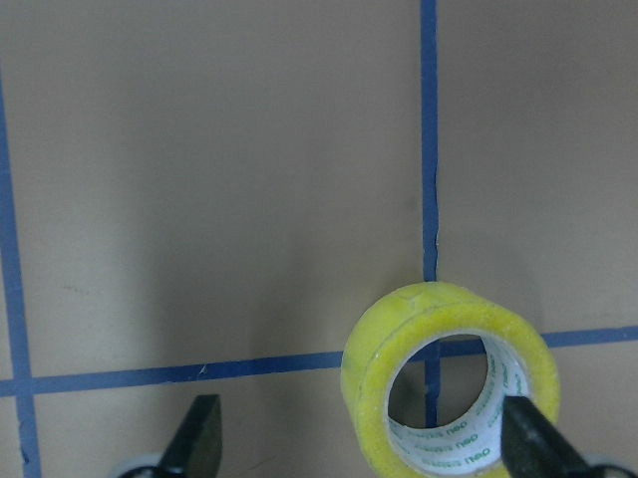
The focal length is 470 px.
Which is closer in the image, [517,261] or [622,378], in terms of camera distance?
[517,261]

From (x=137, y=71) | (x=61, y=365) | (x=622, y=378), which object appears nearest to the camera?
(x=137, y=71)

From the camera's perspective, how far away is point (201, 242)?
0.842 feet

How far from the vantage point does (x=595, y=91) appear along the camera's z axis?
26.5cm

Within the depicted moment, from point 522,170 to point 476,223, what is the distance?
0.132 feet

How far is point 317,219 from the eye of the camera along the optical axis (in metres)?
0.261

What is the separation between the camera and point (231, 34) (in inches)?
9.50

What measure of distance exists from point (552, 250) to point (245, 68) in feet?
0.672

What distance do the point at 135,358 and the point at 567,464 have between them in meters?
0.227

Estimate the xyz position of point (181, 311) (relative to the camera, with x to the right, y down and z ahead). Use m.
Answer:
(-0.081, 0.041, 0.262)

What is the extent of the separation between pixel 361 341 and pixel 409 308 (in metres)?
0.034

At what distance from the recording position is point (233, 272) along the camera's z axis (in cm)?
26.1

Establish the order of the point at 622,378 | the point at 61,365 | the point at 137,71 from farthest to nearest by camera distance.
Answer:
the point at 622,378, the point at 61,365, the point at 137,71

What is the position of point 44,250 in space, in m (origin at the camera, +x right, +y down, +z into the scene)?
(-0.151, 0.007, 0.249)

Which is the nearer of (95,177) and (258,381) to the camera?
(95,177)

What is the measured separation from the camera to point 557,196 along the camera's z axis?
0.273 metres

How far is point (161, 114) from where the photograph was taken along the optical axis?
0.244 meters

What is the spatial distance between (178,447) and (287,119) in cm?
17.8

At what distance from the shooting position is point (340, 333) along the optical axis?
0.273m

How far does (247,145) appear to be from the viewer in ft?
0.823

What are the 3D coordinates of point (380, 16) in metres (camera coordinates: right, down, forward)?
(0.028, -0.118, 0.247)

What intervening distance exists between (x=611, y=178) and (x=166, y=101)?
25.6 centimetres
